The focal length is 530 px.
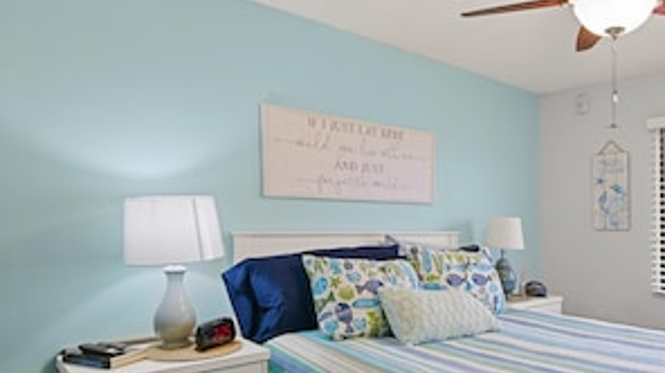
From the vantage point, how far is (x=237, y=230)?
2.86 meters

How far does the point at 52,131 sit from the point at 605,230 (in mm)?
3461

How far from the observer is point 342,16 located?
3045mm

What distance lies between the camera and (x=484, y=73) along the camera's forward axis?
3.83m

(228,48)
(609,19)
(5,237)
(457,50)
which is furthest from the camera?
(457,50)

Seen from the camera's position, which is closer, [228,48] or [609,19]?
[609,19]

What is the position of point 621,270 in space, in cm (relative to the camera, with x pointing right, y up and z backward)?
(218, -63, -357)

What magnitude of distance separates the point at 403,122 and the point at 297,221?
99 cm

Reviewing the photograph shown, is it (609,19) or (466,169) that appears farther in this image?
(466,169)

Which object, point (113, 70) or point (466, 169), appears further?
point (466, 169)

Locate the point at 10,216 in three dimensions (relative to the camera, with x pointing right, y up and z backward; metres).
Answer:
(-1.18, -0.13, -2.37)

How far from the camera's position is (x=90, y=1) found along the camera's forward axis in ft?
8.48

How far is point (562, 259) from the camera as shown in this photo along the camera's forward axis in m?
4.01

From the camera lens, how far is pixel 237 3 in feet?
9.58

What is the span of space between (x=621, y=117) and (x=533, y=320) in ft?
6.51

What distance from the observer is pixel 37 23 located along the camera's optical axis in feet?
8.15

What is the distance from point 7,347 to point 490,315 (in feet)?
6.48

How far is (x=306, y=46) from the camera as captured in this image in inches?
123

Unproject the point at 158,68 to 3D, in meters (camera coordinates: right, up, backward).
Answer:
(-0.73, 0.52, -2.72)

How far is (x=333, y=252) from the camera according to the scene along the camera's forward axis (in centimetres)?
287

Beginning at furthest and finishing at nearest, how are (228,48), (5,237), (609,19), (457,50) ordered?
(457,50)
(228,48)
(5,237)
(609,19)

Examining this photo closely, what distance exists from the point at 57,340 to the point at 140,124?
37.9 inches

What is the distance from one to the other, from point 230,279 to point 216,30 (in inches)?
48.1
